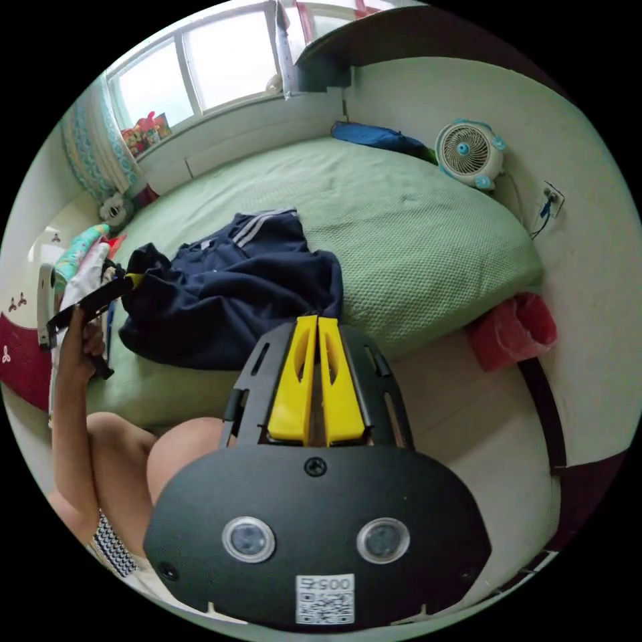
### Distance of pixel <437, 262> from the lens? [centimeters]
Approximately 27.0 cm.

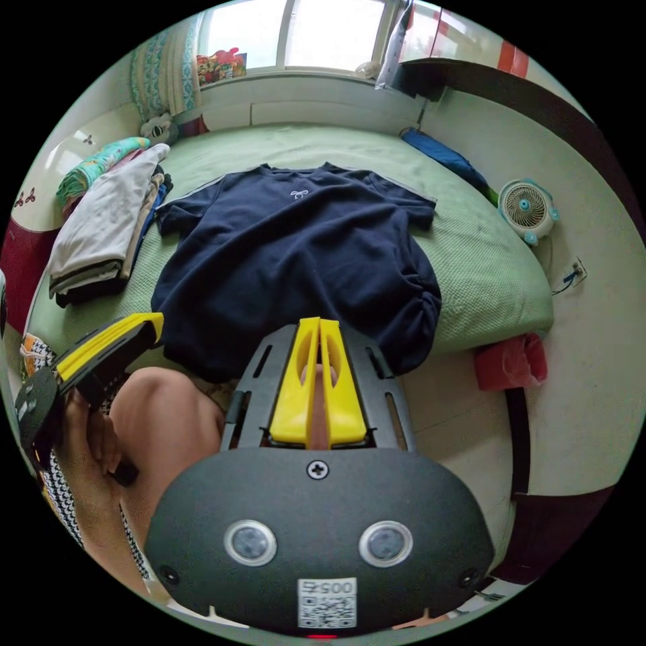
### Distance of pixel <311, 238> from the lens? [centimeters]
Approximately 25.6 cm.

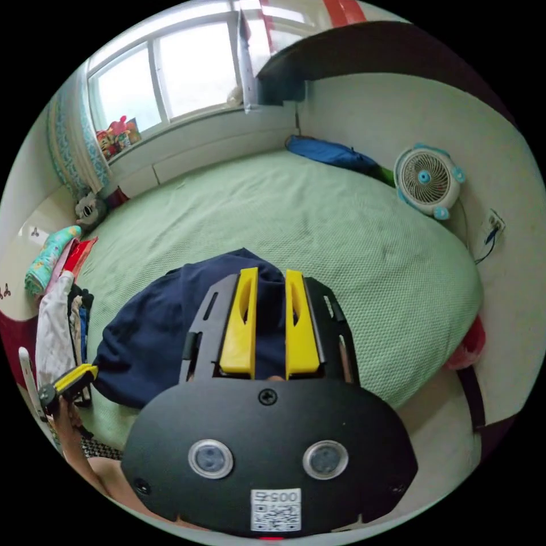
### Distance of pixel <368, 370> from the lens? [centimeters]
Approximately 19.1 cm.

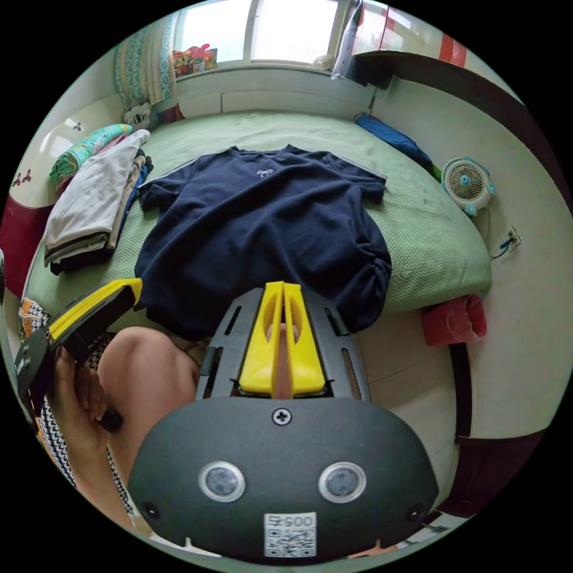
### Distance of pixel <417, 412> from the lens? [centimeters]
Approximately 56.5 cm.

